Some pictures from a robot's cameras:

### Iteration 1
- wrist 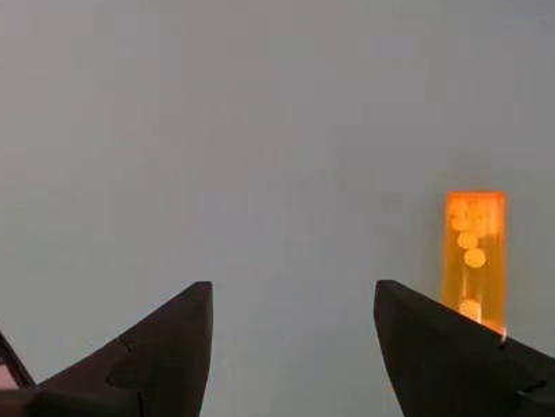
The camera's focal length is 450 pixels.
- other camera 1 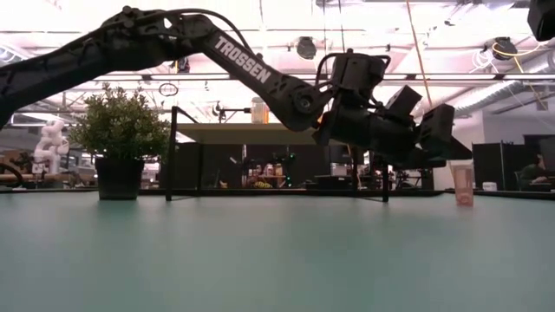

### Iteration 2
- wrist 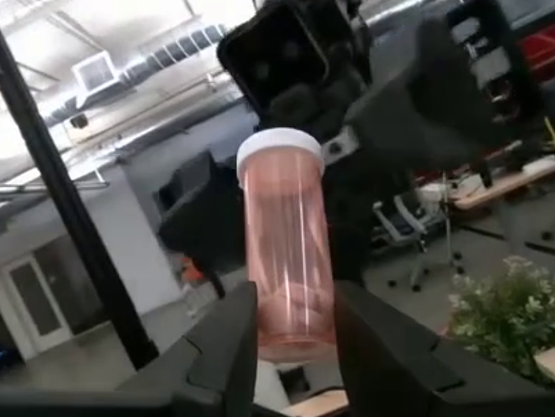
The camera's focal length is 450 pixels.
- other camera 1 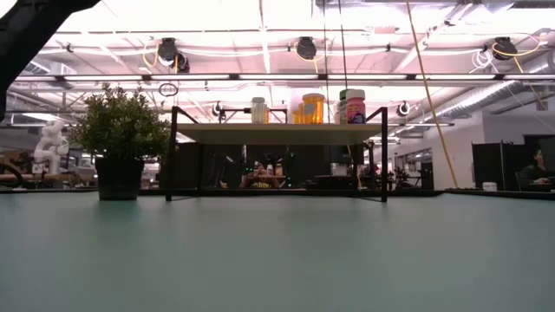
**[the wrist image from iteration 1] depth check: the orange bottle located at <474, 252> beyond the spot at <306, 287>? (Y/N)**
N


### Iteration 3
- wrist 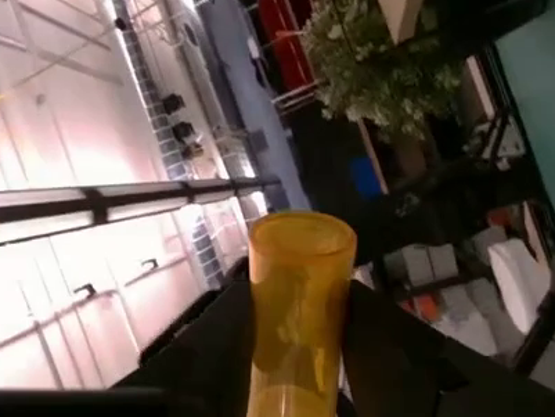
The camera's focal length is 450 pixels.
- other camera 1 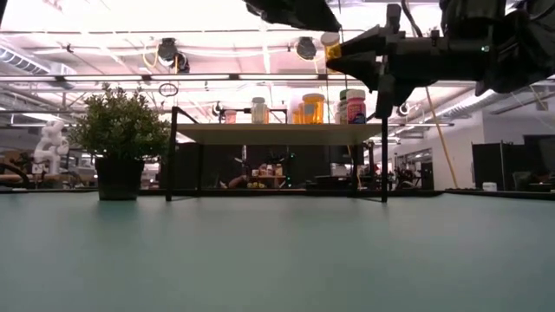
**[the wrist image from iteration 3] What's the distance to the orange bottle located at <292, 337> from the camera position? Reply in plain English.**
The camera is 94 mm from the orange bottle located at <292, 337>.

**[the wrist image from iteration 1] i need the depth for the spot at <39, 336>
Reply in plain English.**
That's 269 mm.

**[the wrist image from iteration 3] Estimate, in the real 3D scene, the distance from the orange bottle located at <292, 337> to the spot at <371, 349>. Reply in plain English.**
19 mm or so.

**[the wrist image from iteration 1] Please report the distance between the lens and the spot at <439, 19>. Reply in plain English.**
Roughly 190 mm from the viewpoint.

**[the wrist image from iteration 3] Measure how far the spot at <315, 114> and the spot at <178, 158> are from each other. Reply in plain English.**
About 1384 mm apart.

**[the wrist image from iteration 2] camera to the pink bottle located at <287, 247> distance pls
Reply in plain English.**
Depth: 109 mm.

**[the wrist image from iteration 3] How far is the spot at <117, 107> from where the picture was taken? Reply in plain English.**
Looks like 3976 mm.

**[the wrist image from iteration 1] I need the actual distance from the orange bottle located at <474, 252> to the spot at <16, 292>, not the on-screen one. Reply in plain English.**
260 mm

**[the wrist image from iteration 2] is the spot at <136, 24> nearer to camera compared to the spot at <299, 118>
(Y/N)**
N

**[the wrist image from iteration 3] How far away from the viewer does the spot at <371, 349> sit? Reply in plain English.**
81 mm or so.

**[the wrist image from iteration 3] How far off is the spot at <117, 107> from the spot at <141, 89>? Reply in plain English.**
338 mm

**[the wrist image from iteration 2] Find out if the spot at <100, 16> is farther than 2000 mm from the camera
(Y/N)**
Y

